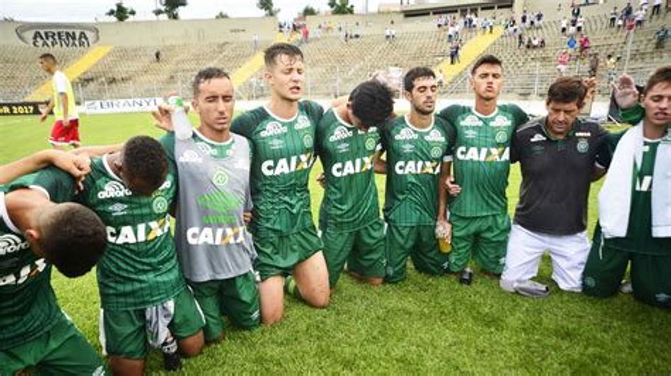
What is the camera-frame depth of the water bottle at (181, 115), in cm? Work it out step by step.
Edge pixels: (173, 95), (186, 139)
Physical size across the view: about 34.2 cm
Size in pixels = sqrt((186 - 173)^2 + (139 - 95)^2) = 46 px
Focal length: about 450 px
Depth = focal length * physical size / size in pixels = 450 * 34.2 / 46 = 334.6 cm
